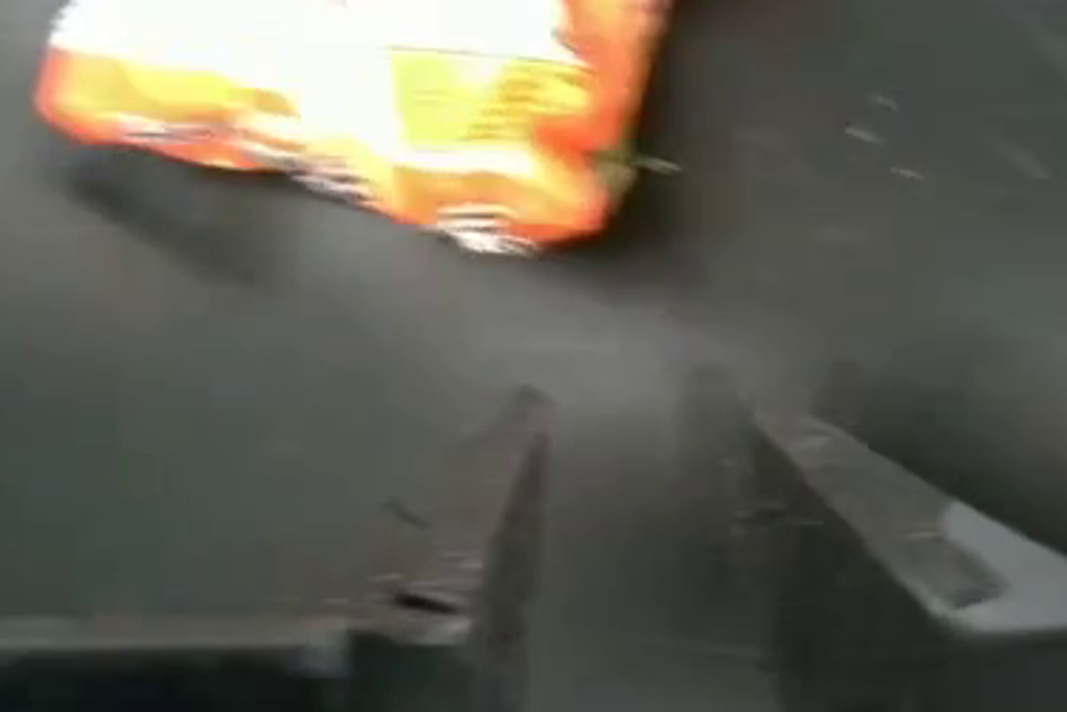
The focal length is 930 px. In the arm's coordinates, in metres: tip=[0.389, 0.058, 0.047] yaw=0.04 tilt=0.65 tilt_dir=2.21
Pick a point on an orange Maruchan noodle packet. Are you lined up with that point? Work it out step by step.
Orange Maruchan noodle packet: at (381, 41)
Where the gripper would land if lowered straight down: (740, 434)
Error right in the image ≈ -0.046 m
Error up in the image ≈ 0.061 m
Image right, in the arm's axes = (cos(yaw), sin(yaw)) = (cos(0.04), sin(0.04)) = (0.999, 0.040)
Image up, in the arm's axes = (-sin(yaw), cos(yaw)) = (-0.040, 0.999)
Move = error right × image right + error up × image up = -0.046 × (0.999, 0.040) + 0.061 × (-0.040, 0.999) = (-0.048, 0.059) m
Target = tip + move = (0.389, 0.058) + (-0.048, 0.059) = (0.341, 0.117) m
Distance to move = √((-0.048)² + 0.059²) = 0.076 m
Lined up (within 0.02 m)? 0.076 ≥ 0.02, so no
